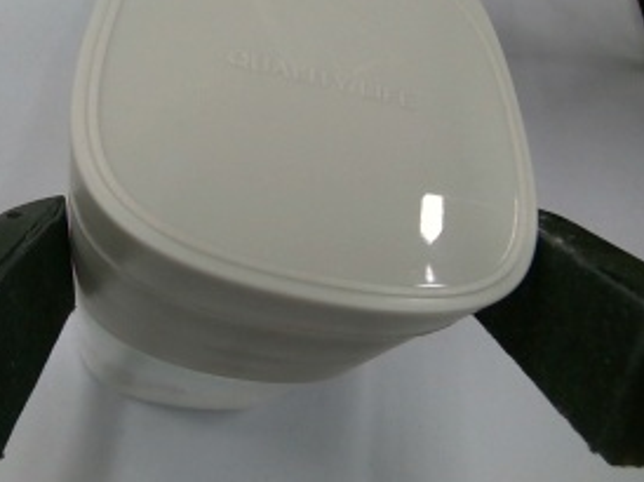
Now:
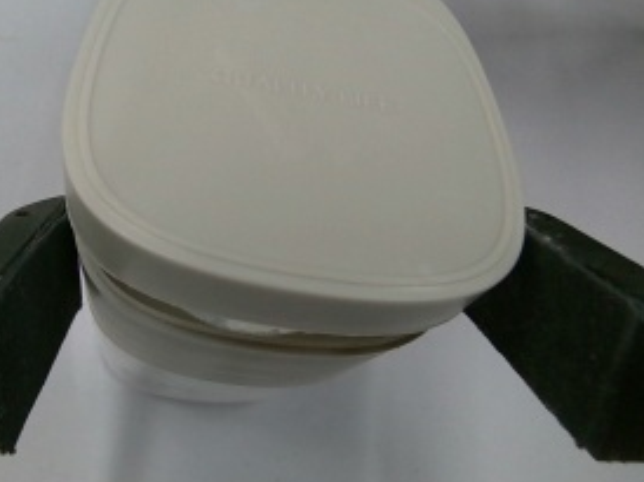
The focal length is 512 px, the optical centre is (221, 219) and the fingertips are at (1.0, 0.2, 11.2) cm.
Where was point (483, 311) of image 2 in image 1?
[492, 313]
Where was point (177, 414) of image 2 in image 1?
[155, 421]
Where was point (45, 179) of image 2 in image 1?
[26, 171]
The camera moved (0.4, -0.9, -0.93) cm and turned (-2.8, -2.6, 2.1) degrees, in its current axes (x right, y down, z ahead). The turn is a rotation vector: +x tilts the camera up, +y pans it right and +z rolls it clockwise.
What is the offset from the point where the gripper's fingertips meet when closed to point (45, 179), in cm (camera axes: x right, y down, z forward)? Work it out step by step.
In image 1: (26, 171)
Lens distortion: small
Without the rotation = (26, 171) rotated by (2.8, 2.6, -2.1) degrees = (49, 153)
Disparity in y = 153 - 179 = -26 px
Pixels from centre = 153 - 219 = -66 px
Depth = (focal length · move down - pixels from centre · move ahead) / disparity = (512 · (-0.9) - (-66) · (-0.93)) / (-26) = (-460.8 - 61.38) / (-26) = -522.18 / (-26) = 20.1 cm
Right of the camera = (x - centre x) · depth / focal length = (45 - 221) · 20.1 / 512 = -6.9 cm
Down from the camera = (y - centre y) · depth / focal length = (179 - 219) · 20.1 / 512 = -1.6 cm
Offset = (right, down, depth) - fingertips = (-6.9, -1.6, 20.1) - (1.0, 0.2, 11.2) = (-7.9, -1.8, 8.9) cm
If I closed now, would that point be between the fingertips? no
